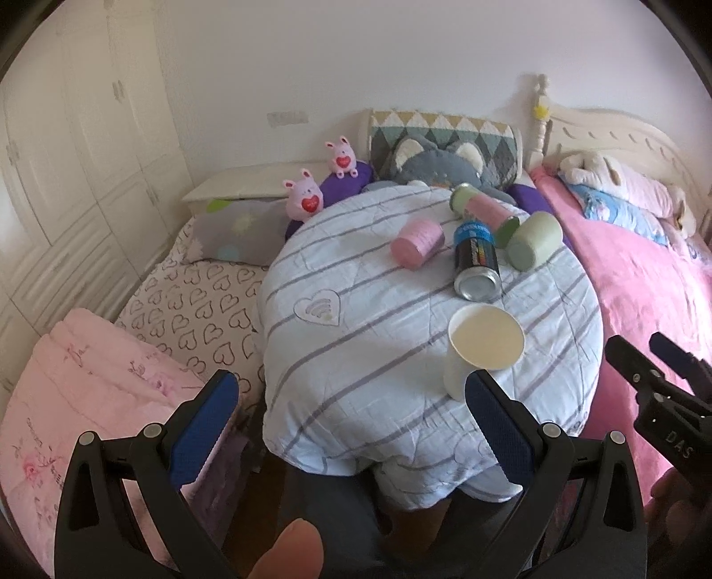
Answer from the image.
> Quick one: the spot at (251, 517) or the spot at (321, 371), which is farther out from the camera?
The spot at (251, 517)
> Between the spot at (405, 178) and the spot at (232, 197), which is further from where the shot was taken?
The spot at (232, 197)
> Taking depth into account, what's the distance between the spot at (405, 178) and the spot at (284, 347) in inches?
About 35.5 inches
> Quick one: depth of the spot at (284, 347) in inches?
About 13.1 inches
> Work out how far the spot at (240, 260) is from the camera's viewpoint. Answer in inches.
About 44.8 inches
